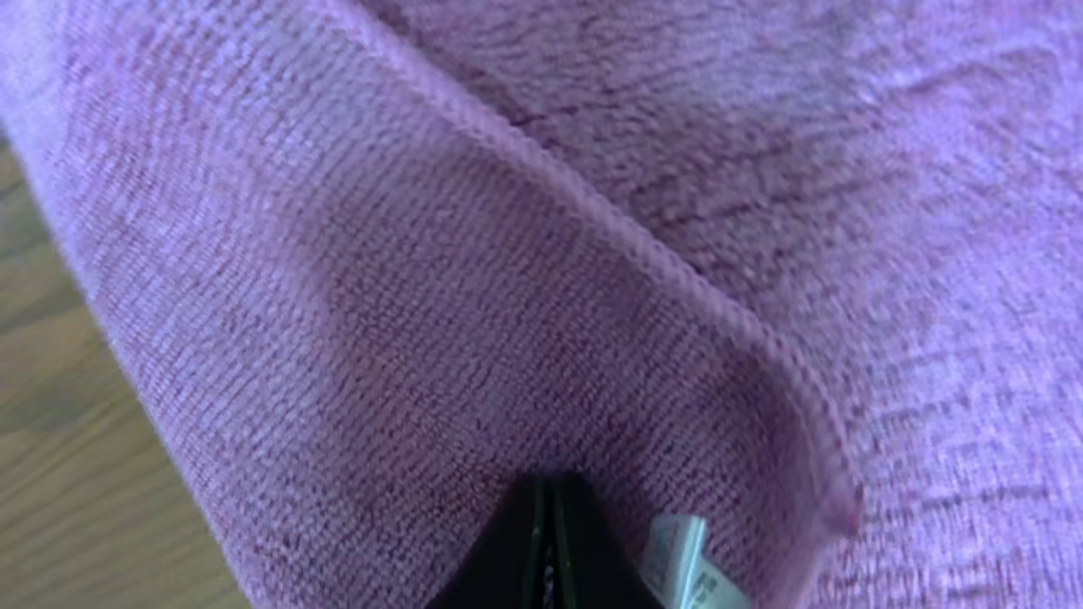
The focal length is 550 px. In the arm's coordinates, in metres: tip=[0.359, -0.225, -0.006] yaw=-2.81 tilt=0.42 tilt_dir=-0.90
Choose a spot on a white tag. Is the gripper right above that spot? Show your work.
White tag: at (692, 567)
Spot straight below the gripper: (542, 497)
Error right in the image: about 0.025 m
Error up in the image: about -0.010 m
Image right, in the arm's axes = (cos(yaw), sin(yaw)) = (cos(-2.81), sin(-2.81)) = (-0.946, -0.326)
Image up, in the arm's axes = (-sin(yaw), cos(yaw)) = (0.326, -0.946)
Move = error right * image right + error up * image up = 0.025 * (-0.946, -0.326) + (-0.010) * (0.326, -0.946) = (-0.027, 0.001) m
Goal = tip + move = (0.359, -0.225) + (-0.027, 0.001) = (0.332, -0.224) m
Length of the move = sqrt((-0.027)^2 + 0.001^2) = 0.027 m
Lined up (within 0.02 m)? 0.027 >= 0.02, so no
